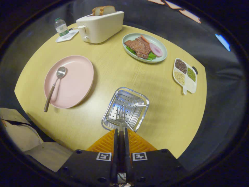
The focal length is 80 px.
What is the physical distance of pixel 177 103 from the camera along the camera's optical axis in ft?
0.977

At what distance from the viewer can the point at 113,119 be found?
0.257 meters

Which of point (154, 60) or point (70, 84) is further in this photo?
point (154, 60)

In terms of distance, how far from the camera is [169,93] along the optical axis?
0.302 metres

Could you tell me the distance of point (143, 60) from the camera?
285 millimetres

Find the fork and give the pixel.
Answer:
(120, 118)

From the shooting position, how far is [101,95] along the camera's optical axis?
27.4 centimetres

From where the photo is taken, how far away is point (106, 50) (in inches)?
12.32

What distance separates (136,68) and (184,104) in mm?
268

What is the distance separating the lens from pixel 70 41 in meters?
0.306

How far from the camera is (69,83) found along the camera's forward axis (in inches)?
10.24

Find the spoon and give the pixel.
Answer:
[55, 85]

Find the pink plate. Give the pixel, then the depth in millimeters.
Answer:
(77, 80), 265 millimeters

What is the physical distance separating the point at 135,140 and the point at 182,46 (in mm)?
711

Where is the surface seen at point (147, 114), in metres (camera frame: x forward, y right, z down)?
(0.277, 0.079, 0.085)

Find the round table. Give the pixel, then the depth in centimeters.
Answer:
(110, 70), 29.6 centimeters

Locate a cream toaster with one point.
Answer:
[100,25]

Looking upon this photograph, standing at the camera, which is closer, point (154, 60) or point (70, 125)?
point (70, 125)

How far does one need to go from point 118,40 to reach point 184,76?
0.356m

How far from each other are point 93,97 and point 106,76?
0.094m

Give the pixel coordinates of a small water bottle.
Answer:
[61, 26]

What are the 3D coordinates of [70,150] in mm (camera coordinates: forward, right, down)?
(223, -226, 273)
